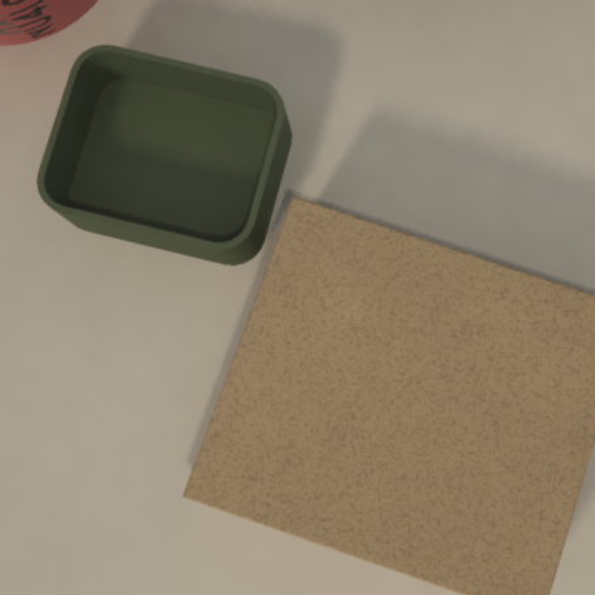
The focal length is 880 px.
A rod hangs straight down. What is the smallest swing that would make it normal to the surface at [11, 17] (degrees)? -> 77°.
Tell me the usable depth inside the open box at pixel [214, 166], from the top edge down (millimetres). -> 24 mm.
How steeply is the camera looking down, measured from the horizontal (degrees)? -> 78°.
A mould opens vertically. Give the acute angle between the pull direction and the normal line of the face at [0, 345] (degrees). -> 0°.
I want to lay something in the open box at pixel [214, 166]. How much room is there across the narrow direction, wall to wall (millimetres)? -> 60 mm.
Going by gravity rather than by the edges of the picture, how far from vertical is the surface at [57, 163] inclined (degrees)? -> 0°.
